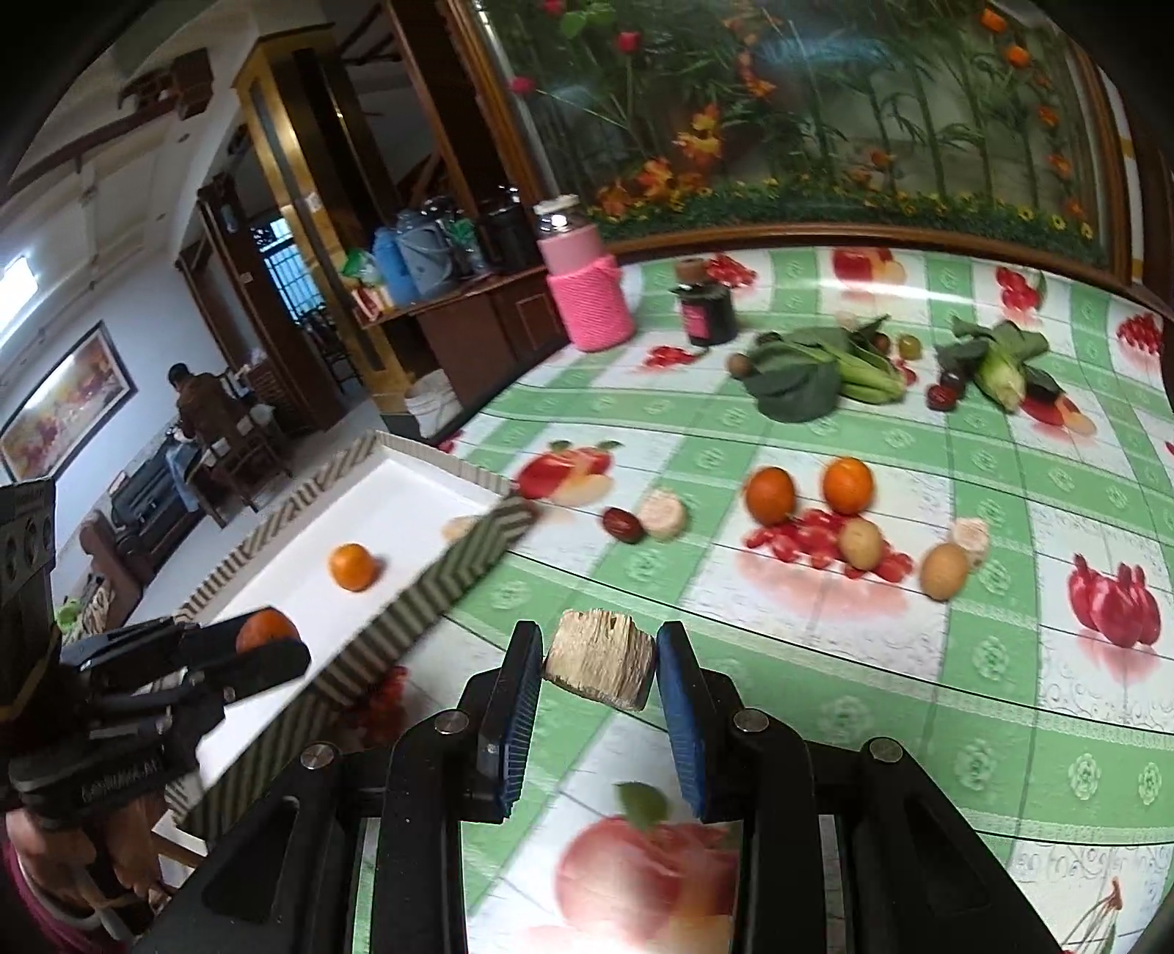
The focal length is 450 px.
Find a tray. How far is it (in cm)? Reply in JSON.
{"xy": [412, 505], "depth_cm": 35.6}
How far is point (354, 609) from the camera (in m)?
0.286
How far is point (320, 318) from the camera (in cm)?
346.7
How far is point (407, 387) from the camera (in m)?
2.034
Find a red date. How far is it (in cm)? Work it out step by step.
Pixel: (622, 523)
Edge pixels: (603, 511), (641, 539)
Apparent size = √((641 - 603)² + (539 - 511)²) = 47 px
Physical size ≈ 2.8 cm
Depth = focal length × physical size / apparent size = 450 × 2.8 / 47 = 26.8 cm
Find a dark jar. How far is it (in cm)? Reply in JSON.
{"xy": [708, 312], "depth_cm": 40.9}
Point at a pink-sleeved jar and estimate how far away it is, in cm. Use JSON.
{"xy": [587, 294], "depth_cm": 45.3}
